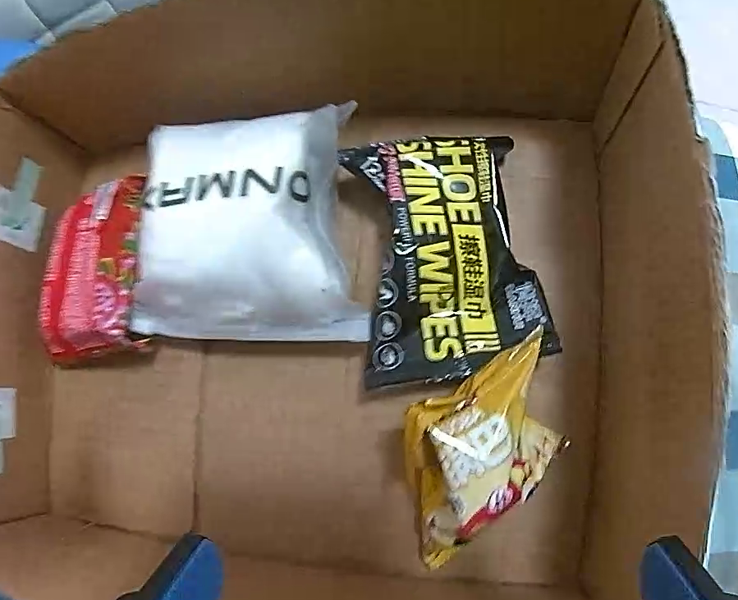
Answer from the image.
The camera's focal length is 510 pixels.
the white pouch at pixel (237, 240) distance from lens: 0.251 m
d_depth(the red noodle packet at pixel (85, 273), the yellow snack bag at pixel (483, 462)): 0.082 m
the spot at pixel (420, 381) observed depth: 0.253 m
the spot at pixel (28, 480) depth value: 0.290 m
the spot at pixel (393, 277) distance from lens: 0.257 m
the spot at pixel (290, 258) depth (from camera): 0.252 m
